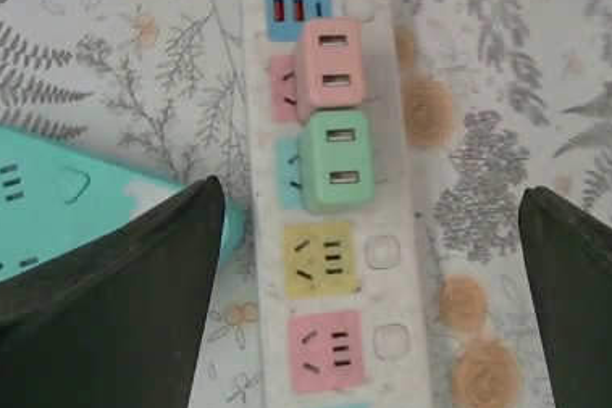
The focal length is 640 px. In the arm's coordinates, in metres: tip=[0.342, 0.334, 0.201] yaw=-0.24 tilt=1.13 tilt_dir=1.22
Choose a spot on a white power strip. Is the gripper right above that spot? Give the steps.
White power strip: pixel (347, 389)
Spot straight below the gripper: (301, 240)
Gap right in the picture ≈ 0.024 m
Gap up in the picture ≈ -0.067 m
Picture right, in the arm's axes = (cos(yaw), sin(yaw)) = (cos(-0.24), sin(-0.24)) = (0.971, -0.238)
Picture up, in the arm's axes = (-sin(yaw), cos(yaw)) = (0.238, 0.971)
Move = gap right · picture right + gap up · picture up = 0.024 · (0.971, -0.238) + (-0.067) · (0.238, 0.971) = (0.007, -0.071) m
Target = tip + move = (0.342, 0.334) + (0.007, -0.071) = (0.349, 0.263) m
Length of the move = √(0.007² + (-0.071)²) = 0.071 m
Lined up (within 0.02 m)? 0.071 ≥ 0.02, so no
